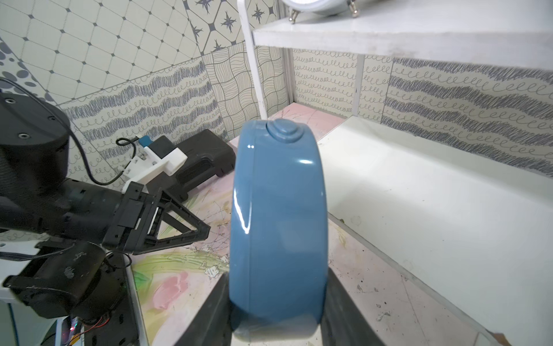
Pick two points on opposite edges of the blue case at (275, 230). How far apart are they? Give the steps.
Physical span ≈ 3.9 cm
Opposite edges: (231, 230), (327, 230)
Span in pixels = 327 - 231 = 96 px
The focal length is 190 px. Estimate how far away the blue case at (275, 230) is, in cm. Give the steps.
Distance from the camera = focal length × physical span / span in pixels = 190 × 3.9 / 96 = 7.7 cm
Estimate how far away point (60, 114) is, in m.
0.17
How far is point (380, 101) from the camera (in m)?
0.58
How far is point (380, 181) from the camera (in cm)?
24.9
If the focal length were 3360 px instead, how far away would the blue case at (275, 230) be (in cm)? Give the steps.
Distance from the camera = focal length × physical span / span in pixels = 3360 × 3.9 / 96 = 136.5 cm
